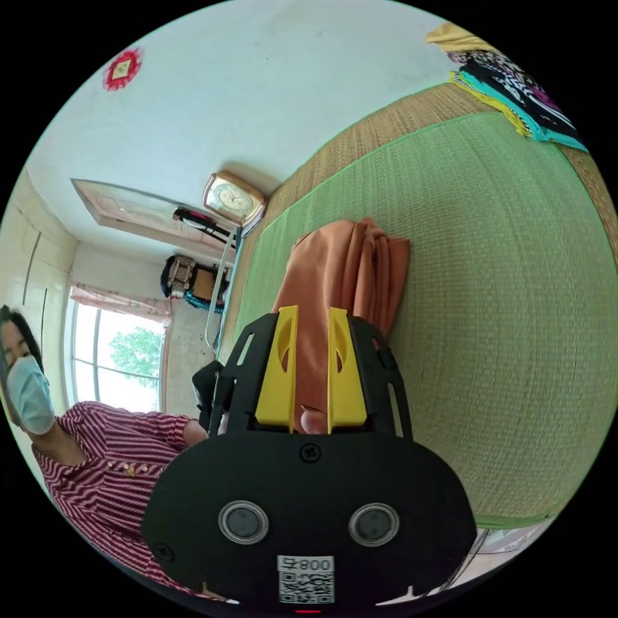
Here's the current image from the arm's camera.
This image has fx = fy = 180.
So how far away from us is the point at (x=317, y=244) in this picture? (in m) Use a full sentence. Seen from the camera, the point at (x=317, y=244) lies at a depth of 0.35 meters.
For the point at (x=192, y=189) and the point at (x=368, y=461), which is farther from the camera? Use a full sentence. Of the pair the point at (x=192, y=189) and the point at (x=368, y=461), the one farther out is the point at (x=192, y=189).
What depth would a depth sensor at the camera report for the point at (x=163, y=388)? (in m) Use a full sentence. The distance from the camera to the point at (x=163, y=388) is 2.50 meters.
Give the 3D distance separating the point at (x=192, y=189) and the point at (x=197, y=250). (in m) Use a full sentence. The real-world distance between the point at (x=192, y=189) and the point at (x=197, y=250) is approximately 1.29 meters.
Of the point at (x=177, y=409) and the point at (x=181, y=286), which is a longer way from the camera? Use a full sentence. In this photo, of the point at (x=177, y=409) and the point at (x=181, y=286), the more distant one is the point at (x=177, y=409).
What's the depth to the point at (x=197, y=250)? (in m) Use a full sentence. From where the picture was taken, the point at (x=197, y=250) is about 1.97 meters away.
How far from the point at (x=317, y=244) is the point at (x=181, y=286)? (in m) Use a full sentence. The direct distance between the point at (x=181, y=286) and the point at (x=317, y=244) works out to 2.52 meters.
